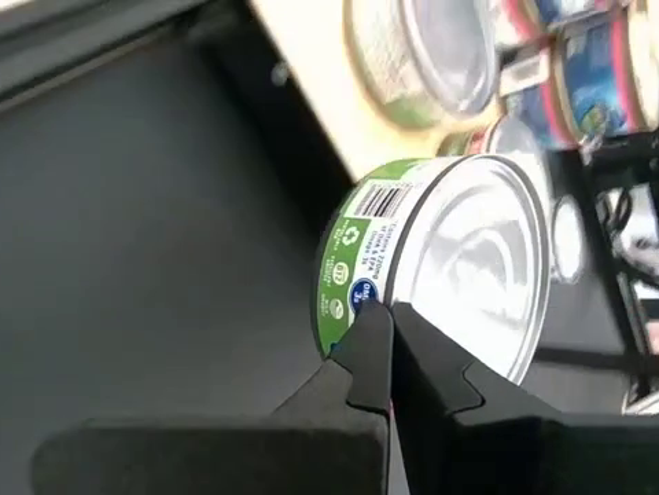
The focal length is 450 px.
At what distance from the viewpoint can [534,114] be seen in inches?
11.87

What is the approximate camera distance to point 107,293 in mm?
167

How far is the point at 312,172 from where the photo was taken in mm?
215

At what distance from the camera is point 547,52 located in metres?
0.28

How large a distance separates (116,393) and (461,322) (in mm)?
127

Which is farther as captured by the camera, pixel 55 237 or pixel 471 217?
pixel 55 237

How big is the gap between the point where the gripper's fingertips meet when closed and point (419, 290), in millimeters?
17

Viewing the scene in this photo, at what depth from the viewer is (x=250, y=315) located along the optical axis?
0.21 m

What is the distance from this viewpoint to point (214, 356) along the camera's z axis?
0.20m

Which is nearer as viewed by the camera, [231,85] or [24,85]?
[24,85]

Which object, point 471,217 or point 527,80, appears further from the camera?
point 527,80

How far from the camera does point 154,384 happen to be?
0.17 m

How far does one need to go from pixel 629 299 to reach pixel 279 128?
680 millimetres

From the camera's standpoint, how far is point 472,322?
0.448 ft

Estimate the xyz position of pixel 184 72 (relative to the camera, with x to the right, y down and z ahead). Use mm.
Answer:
(-63, -76, 195)

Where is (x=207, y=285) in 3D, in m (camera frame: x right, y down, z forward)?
(-0.053, 0.016, 0.195)

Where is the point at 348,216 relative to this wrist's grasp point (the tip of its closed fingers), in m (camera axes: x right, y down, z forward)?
(-0.009, -0.029, 0.018)

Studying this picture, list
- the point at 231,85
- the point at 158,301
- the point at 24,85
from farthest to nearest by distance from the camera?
the point at 231,85 > the point at 158,301 > the point at 24,85

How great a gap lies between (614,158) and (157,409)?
0.59m

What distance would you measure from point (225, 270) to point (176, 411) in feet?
0.20

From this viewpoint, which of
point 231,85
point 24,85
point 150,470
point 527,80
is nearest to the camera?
point 150,470

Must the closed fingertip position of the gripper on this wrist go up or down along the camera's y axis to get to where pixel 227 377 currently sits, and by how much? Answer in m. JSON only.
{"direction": "down", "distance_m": 0.037}

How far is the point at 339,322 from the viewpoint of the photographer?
0.12 meters

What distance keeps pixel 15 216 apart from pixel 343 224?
0.11m

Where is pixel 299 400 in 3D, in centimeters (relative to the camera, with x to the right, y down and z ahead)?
(-0.4, 2.2, 6.2)

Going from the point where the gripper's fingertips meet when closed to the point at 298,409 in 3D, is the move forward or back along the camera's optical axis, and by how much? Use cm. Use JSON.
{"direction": "back", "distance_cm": 4.9}

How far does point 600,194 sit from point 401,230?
577 mm
